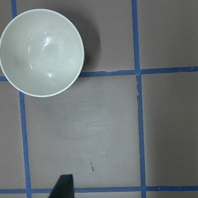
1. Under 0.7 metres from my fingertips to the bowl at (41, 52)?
yes
